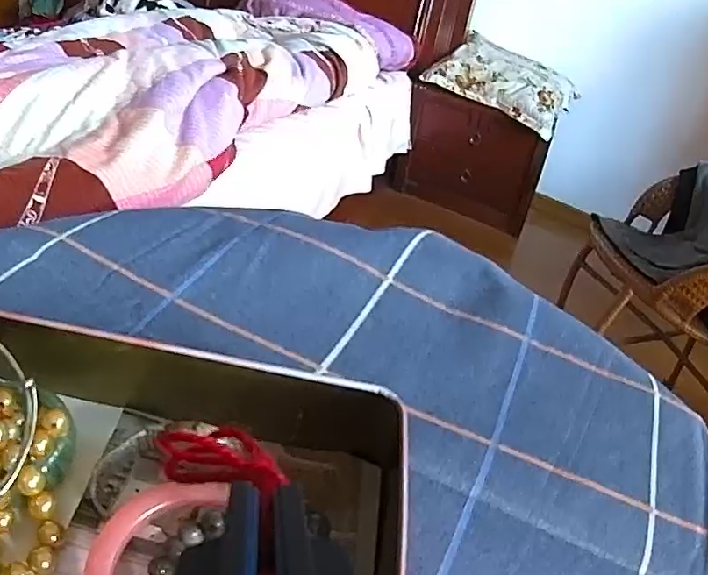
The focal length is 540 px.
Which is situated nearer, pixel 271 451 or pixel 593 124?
pixel 271 451

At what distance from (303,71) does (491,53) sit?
0.995 m

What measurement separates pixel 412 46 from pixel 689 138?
3.932 feet

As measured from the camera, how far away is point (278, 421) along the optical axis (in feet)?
0.660

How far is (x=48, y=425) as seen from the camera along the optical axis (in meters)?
0.161

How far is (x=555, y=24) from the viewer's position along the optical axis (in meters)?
1.884

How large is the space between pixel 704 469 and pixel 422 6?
77.99 inches

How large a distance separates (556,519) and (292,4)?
1.924 metres

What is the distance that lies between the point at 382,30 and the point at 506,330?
1.681m

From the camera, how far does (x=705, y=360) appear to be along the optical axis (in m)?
1.154

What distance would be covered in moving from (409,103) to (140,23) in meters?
0.982

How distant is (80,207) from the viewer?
52.9 centimetres

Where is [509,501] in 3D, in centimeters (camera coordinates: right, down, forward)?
(7.0, 8.8, 21.1)

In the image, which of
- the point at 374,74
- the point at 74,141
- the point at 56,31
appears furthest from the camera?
the point at 374,74

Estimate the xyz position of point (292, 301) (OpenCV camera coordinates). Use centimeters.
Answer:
(-3.3, 0.8, 29.2)

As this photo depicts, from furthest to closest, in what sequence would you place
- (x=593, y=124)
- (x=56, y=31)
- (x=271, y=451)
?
(x=593, y=124) > (x=56, y=31) > (x=271, y=451)

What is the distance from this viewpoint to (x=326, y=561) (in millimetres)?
86

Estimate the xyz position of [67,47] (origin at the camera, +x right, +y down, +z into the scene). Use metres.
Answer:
(-0.572, -0.534, 0.941)

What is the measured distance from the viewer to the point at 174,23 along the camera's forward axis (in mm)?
1381

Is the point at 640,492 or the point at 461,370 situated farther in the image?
the point at 461,370

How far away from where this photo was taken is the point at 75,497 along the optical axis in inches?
6.62

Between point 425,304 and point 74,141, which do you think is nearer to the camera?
point 425,304

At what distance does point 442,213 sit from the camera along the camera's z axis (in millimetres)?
2006
